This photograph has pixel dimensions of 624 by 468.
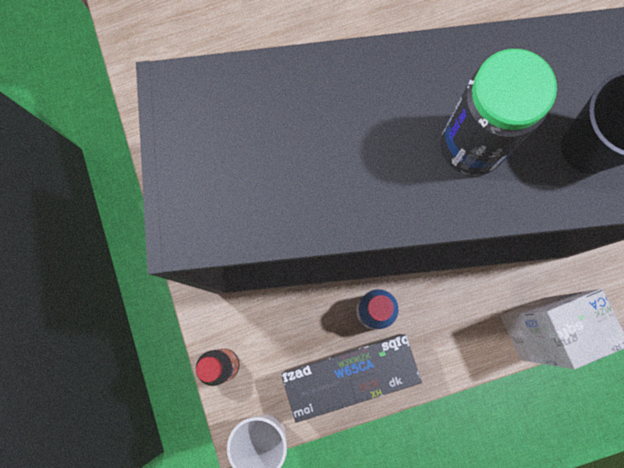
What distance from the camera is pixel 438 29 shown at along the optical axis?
577 mm

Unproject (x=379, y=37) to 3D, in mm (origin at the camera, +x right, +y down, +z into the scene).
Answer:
(65, -188, 578)

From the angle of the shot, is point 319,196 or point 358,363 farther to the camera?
point 358,363

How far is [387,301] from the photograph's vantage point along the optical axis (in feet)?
2.400

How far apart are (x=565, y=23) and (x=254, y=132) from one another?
31.1 centimetres

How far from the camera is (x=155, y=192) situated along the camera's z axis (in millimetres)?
562

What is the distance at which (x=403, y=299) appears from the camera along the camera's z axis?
0.863m

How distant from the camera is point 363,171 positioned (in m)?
0.558

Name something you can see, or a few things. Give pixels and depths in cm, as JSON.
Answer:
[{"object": "bottle", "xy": [377, 310], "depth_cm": 73.0}, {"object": "cup", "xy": [257, 443], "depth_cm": 83.6}, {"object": "box", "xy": [565, 329], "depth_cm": 65.8}]

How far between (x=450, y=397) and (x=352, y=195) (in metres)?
1.008

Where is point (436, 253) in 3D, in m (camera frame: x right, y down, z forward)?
(0.177, 0.027, 0.858)

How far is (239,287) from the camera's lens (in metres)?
0.862

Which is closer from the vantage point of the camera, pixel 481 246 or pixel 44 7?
pixel 481 246

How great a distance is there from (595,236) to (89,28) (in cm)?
139.7

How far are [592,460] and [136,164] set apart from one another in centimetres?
120.4

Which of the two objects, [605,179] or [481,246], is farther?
[481,246]

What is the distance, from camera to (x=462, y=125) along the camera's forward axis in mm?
466

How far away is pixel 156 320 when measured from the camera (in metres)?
1.481
